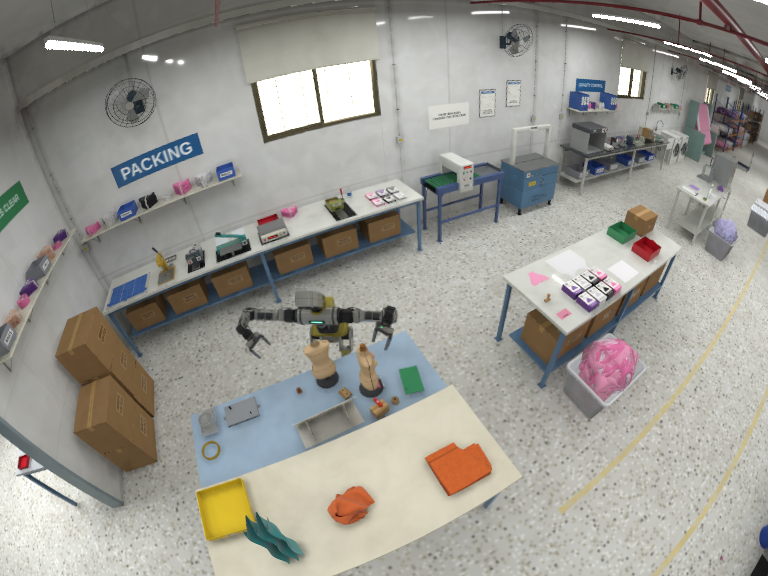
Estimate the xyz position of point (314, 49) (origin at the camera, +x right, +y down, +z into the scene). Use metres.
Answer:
(-0.767, -2.632, 3.182)

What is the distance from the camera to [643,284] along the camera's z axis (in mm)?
3158

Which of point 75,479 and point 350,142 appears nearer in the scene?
point 75,479

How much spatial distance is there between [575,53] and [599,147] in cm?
186.9

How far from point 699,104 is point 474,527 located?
12.827 meters

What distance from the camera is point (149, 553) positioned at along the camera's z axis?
6.164 ft

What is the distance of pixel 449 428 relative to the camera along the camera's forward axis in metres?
1.949

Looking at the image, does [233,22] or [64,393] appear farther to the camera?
[233,22]

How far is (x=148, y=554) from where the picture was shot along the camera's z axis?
1.870 m

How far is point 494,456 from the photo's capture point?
1774 millimetres

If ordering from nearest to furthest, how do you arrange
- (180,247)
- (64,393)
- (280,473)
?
(280,473) < (64,393) < (180,247)

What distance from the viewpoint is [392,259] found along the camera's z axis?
4640 mm

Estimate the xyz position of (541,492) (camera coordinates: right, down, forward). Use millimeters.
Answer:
(1233, 1601, 2218)

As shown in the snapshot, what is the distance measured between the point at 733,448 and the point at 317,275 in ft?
17.539

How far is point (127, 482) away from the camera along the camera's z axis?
2.373m

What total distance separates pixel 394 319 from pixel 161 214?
10.449ft

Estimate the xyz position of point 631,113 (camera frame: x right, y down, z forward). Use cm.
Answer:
(589.6, -415.7, 612.4)

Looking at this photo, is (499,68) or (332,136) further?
(499,68)

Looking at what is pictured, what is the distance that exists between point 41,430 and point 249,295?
304.6 centimetres

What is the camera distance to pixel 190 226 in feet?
12.315

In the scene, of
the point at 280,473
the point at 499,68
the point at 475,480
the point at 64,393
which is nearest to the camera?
the point at 475,480

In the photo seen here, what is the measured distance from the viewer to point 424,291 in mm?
4109

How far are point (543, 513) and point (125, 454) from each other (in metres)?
3.603
